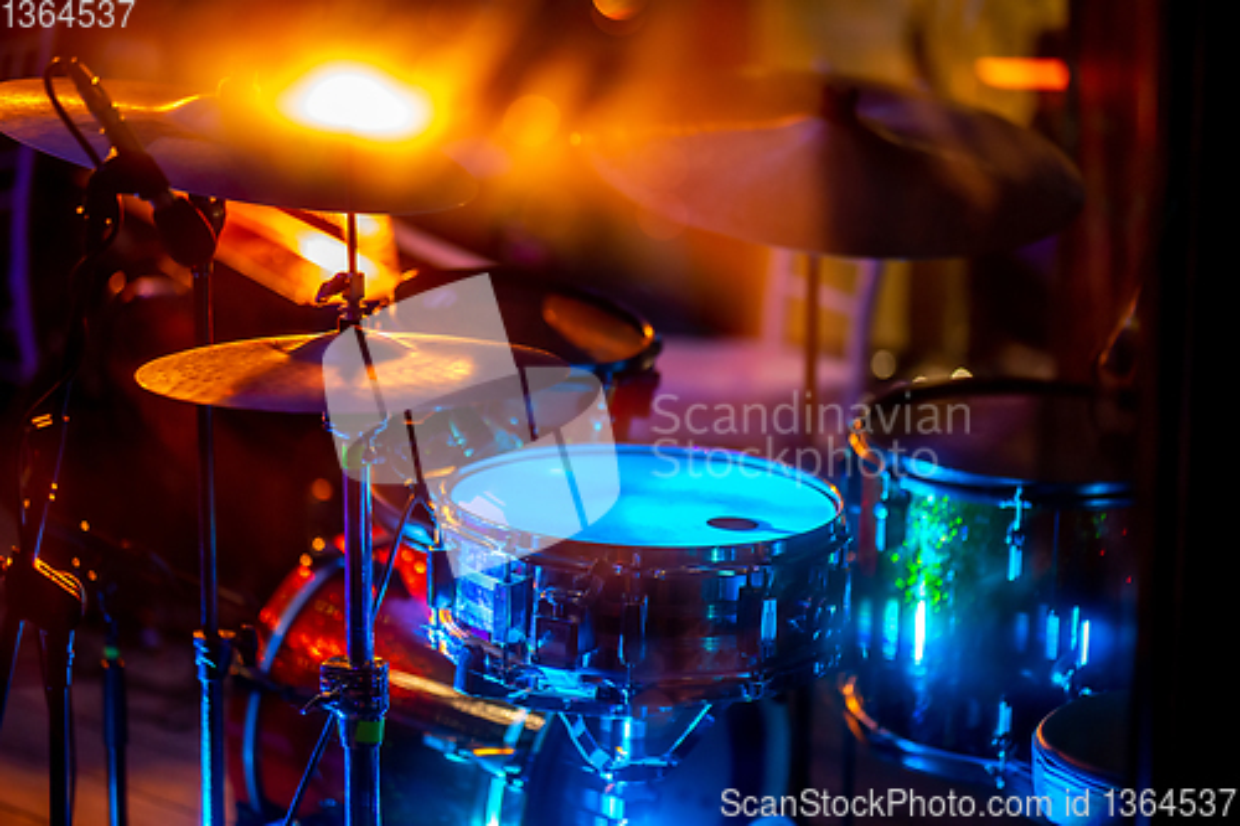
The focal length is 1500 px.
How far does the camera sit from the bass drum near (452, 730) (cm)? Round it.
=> 145 centimetres
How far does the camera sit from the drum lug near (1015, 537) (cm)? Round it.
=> 146 centimetres
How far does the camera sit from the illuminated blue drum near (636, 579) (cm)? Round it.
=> 121 centimetres
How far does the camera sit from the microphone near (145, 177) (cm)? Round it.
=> 112 centimetres
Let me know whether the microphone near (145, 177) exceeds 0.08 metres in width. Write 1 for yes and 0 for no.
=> 0
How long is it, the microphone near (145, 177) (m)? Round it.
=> 0.18 metres
